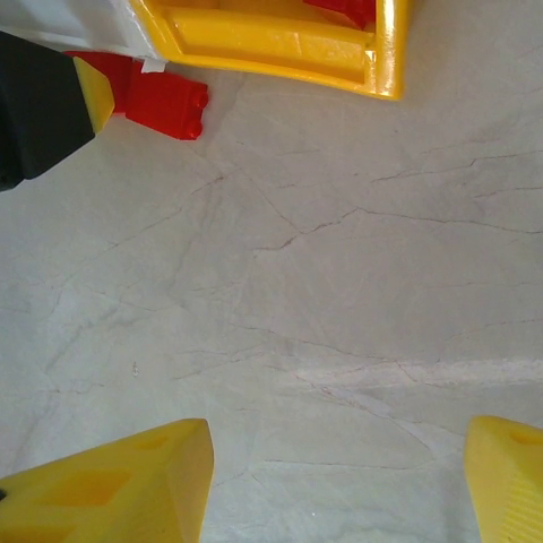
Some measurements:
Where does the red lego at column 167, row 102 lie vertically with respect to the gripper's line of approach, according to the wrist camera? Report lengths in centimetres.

Up: 5.0 cm.

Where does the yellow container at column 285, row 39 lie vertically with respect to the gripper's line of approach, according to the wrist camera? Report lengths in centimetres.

Up: 7.9 cm.

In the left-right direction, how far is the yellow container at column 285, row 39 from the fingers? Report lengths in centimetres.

Left: 2.0 cm.

